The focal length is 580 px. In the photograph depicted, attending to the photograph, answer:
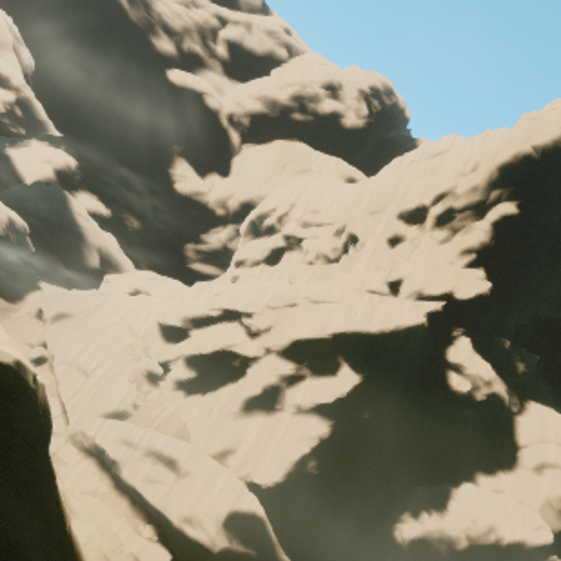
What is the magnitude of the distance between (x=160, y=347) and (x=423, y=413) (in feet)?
61.7

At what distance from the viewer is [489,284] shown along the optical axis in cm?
4087

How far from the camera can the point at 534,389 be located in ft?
134

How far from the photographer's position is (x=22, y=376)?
694 inches

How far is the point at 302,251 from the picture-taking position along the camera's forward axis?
58474 mm

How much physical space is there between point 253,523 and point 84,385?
48.6 feet

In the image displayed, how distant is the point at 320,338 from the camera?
35.3m

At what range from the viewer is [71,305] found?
45.4 meters

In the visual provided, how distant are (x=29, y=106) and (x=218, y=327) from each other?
157 feet

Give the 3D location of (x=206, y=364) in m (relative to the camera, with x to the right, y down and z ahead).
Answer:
(-4.88, 5.75, 38.37)

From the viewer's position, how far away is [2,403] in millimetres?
16903

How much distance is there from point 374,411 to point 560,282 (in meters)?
21.9

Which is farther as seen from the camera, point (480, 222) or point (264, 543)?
point (480, 222)

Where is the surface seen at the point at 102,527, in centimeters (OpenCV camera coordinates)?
(-934, 1307, 2926)

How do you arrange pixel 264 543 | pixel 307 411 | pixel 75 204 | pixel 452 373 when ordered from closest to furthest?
pixel 264 543, pixel 307 411, pixel 452 373, pixel 75 204

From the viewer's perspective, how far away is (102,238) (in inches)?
3098

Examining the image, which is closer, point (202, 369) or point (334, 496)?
point (334, 496)

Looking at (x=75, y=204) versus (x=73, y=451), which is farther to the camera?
(x=75, y=204)

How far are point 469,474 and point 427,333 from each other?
9509mm

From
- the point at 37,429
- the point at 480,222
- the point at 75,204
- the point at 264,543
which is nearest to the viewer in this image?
the point at 37,429

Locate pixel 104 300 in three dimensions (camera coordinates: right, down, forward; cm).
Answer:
(-1410, 195, 4777)

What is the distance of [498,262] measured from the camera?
4285cm

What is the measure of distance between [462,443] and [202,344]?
1832 centimetres
